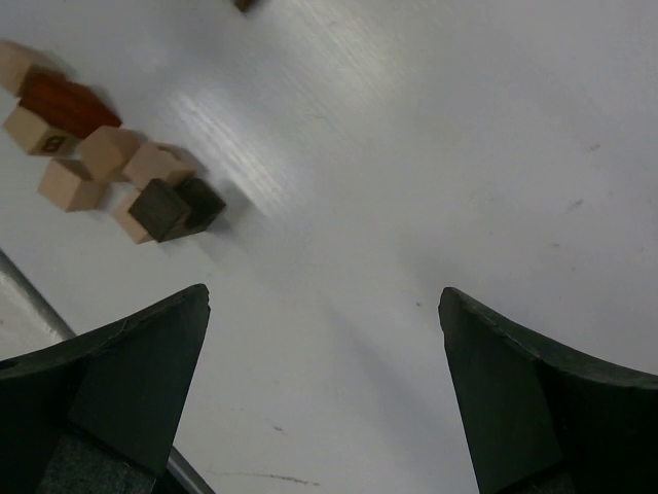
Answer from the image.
Where should a robot be, left or right of the light tan cube at <67, 185>, to push it away from the side edge of the picture it's nearest?
Answer:
left
From the camera's view, if the gripper moved a little rightward, would the space between it and the dark brown block at <65, 103> get smaller or larger?
Answer:
larger
Which of the gripper's sides, left or right, faces the light tan cube at <67, 185> from the wrist camera's view?
Answer:
left
If a scanner read this picture from top to bottom, which of the dark brown block at <65, 103> or the light tan cube at <67, 185> would get scanned last?
Answer:
the light tan cube
